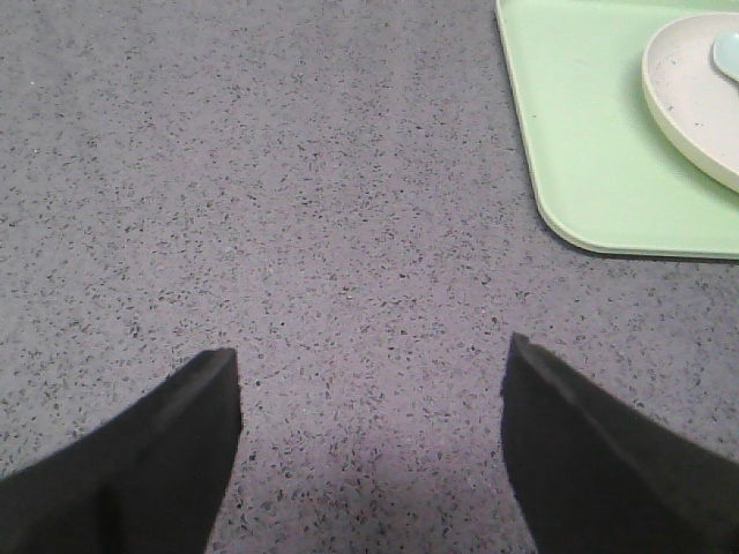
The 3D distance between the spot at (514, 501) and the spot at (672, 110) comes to 291mm.
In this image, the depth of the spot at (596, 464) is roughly 80mm.
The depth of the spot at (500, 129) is 375mm.
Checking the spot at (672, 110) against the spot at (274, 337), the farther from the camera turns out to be the spot at (672, 110).
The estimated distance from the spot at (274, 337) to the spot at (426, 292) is 82mm.
